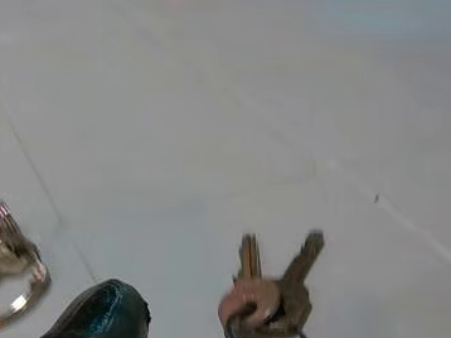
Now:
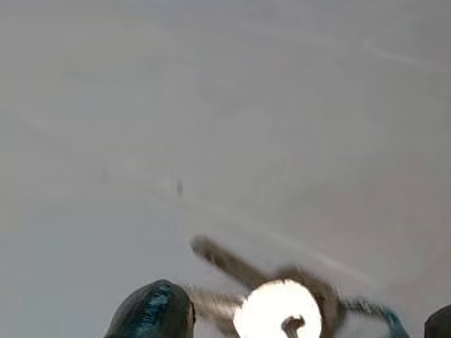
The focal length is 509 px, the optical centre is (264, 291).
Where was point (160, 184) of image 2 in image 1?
[362, 187]
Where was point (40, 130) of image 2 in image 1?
[268, 118]
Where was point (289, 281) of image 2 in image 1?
moved
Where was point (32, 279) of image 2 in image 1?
[258, 225]
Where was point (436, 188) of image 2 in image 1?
out of view
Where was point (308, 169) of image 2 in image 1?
out of view
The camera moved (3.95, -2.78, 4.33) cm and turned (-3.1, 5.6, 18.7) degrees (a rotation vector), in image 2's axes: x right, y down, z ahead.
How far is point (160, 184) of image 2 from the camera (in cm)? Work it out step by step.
Same point in image 1: (362, 187)
Lens distortion: small
Corrected for the turn = (362, 187) rotated by (3.1, -5.6, -18.7) degrees = (270, 142)
Shift in x = 270 - 160 = 110 px
Pixels from centre = 270 - 264 = 6 px
Depth = (focal length * move right - pixels from centre * move ahead) / shift = (509 * 3.95 - 6 * 4.33) / 110 = (2010.55 - 25.98) / 110 = 1984.57 / 110 = 18.0 cm
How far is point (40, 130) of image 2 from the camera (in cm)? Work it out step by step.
Same point in image 1: (268, 118)
Lens distortion: small
Corrected for the turn = (268, 118) rotated by (3.1, -5.6, -18.7) degrees = (157, 102)
Shift in x = 157 - 40 = 117 px
Pixels from centre = 157 - 264 = -107 px
Depth = (focal length * move right - pixels from centre * move ahead) / shift = (509 * 3.95 - (-107) * 4.33) / 117 = (2010.55 - (-463.31)) / 117 = 2473.86 / 117 = 21.1 cm
